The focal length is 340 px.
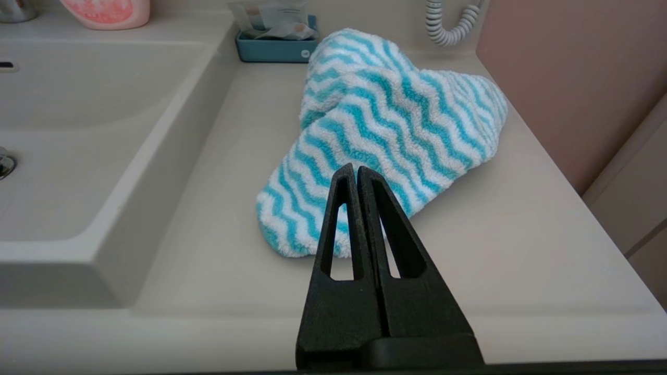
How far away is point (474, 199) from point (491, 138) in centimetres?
5.5

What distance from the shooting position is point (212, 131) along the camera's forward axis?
1.213ft

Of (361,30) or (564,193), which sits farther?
(361,30)

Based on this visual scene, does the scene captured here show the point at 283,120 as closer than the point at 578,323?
No

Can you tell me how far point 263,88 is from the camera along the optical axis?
42.6 centimetres

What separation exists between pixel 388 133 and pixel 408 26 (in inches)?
11.83

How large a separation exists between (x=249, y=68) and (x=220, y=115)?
111 millimetres

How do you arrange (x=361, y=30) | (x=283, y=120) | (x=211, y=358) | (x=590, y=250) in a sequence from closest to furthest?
(x=211, y=358) < (x=590, y=250) < (x=283, y=120) < (x=361, y=30)

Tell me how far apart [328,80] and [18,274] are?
0.790ft

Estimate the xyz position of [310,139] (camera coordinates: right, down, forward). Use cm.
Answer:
(-1.9, -3.6, 24.7)

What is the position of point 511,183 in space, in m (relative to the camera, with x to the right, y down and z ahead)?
(0.165, -0.005, 0.316)

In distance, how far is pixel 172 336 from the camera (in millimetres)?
217

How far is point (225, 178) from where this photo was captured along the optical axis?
0.323 meters

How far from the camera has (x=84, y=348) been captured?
0.214m

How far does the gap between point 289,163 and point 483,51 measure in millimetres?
402

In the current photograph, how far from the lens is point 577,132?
1.976ft

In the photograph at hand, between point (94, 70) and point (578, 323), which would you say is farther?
point (94, 70)

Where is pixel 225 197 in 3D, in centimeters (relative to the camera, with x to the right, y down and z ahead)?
(-10.0, 0.8, 30.7)

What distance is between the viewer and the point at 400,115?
0.248 meters

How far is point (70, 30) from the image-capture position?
42.6 centimetres

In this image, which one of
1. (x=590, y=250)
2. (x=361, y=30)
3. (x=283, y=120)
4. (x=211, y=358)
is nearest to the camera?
(x=211, y=358)

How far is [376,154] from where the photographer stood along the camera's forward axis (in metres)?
0.244

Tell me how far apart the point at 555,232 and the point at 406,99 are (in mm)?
169
